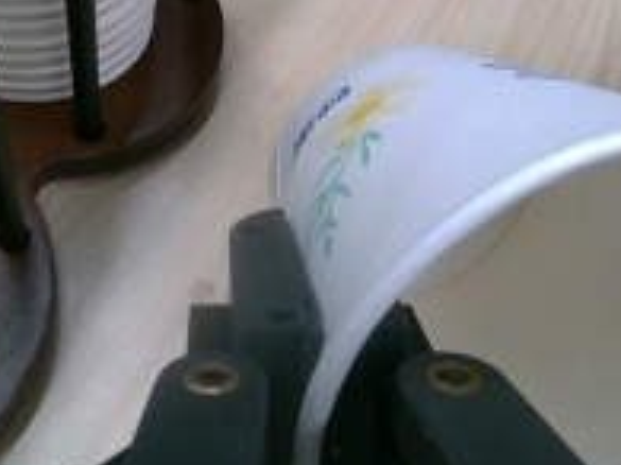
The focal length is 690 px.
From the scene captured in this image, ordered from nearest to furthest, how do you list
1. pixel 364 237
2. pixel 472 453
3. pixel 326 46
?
pixel 472 453, pixel 364 237, pixel 326 46

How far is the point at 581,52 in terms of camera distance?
10.52 inches

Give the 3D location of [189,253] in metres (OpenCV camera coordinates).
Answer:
(-0.034, 0.006, 0.187)

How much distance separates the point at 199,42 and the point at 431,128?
0.453 ft

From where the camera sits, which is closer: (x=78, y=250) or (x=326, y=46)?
(x=78, y=250)

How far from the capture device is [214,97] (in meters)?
0.215

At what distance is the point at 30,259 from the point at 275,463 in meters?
0.109

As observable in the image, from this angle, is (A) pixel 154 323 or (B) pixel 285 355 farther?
(A) pixel 154 323

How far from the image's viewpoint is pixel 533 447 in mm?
62

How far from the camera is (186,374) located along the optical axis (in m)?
0.069

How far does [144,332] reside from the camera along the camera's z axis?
174 mm

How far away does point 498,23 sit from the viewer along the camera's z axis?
263mm

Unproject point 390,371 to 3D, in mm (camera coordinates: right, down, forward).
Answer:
(9, 16, 80)

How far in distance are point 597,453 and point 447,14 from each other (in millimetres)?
170

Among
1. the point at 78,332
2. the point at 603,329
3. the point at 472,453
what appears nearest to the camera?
the point at 472,453

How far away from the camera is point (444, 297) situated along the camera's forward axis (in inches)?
7.17

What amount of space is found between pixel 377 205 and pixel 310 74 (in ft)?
0.504

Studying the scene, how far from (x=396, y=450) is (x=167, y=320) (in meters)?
0.111

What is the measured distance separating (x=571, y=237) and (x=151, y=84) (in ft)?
0.389

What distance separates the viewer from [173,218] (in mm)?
191

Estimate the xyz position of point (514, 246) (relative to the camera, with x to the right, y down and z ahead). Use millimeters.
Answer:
(48, 3, 174)

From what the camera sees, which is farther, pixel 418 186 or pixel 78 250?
pixel 78 250

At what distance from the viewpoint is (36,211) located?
16.9 cm
